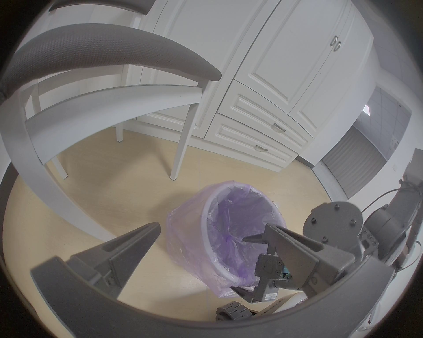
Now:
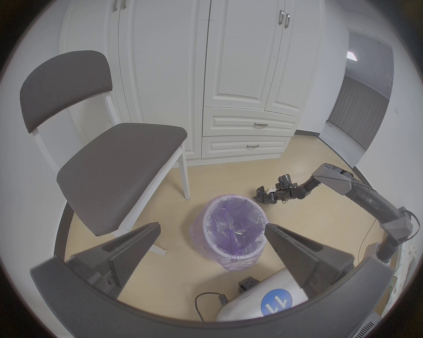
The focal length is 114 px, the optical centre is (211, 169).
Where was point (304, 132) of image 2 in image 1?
[301, 160]
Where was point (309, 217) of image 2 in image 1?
hidden
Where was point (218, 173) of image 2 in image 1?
[216, 164]
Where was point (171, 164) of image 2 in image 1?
[183, 100]
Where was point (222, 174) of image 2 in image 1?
[221, 166]
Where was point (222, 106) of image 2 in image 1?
[252, 88]
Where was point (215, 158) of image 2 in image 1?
[218, 146]
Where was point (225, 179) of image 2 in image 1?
[223, 172]
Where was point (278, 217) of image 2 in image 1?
hidden
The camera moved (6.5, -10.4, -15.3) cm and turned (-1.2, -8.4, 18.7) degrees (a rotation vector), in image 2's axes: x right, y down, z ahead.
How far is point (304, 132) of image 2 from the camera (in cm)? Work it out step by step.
Match in image 1: (301, 160)
Lens distortion: too large to triangulate
Depth by eye ≈ 162.1 cm
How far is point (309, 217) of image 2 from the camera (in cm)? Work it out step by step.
Match in image 1: hidden, so can't triangulate
Depth by eye ≈ 60.5 cm
